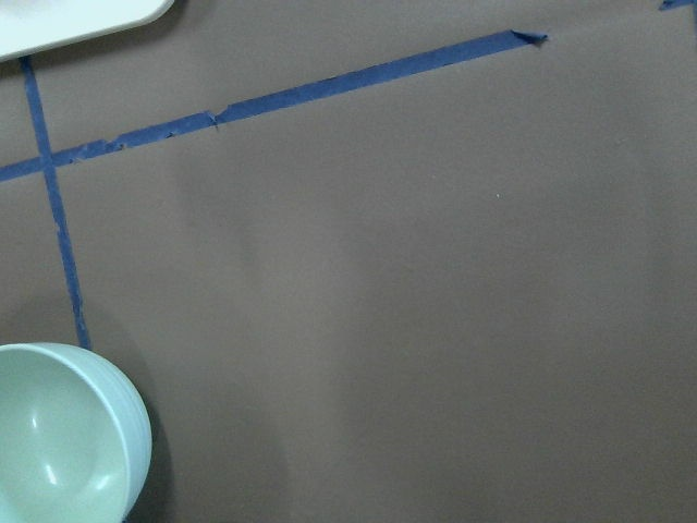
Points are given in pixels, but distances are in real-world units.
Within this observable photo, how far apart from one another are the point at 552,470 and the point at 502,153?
18.1cm

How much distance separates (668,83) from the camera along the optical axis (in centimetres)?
25.3

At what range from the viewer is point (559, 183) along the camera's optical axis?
27.0 centimetres

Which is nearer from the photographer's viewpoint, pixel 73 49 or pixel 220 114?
pixel 220 114

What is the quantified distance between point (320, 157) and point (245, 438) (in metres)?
0.188

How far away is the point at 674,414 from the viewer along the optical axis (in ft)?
0.881

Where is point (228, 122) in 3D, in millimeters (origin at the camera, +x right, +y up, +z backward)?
(-75, 85, -311)

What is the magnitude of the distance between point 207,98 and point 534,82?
19.2 centimetres

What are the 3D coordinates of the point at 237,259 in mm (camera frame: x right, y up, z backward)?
(-71, 0, -319)

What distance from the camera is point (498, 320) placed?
285mm

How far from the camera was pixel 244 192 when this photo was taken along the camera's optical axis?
0.314 meters

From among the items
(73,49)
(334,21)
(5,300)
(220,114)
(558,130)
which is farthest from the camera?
(5,300)

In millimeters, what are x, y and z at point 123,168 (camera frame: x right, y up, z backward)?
(-149, 60, -332)

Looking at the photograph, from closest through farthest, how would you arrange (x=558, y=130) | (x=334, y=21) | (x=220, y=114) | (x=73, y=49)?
1. (x=558, y=130)
2. (x=334, y=21)
3. (x=220, y=114)
4. (x=73, y=49)

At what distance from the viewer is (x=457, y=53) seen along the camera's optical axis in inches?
10.85

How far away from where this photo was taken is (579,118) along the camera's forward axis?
26.5 centimetres

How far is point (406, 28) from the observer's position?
11.05 inches

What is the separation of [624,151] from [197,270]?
258 millimetres

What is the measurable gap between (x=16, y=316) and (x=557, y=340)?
367 mm

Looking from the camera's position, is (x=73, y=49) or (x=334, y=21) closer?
(x=334, y=21)

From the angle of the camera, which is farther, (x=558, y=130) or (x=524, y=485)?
(x=524, y=485)

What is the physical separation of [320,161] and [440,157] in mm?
70

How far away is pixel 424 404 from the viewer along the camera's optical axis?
300mm
